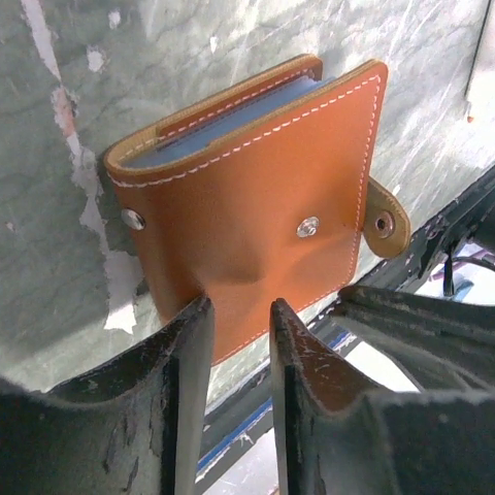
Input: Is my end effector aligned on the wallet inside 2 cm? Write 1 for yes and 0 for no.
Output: 0
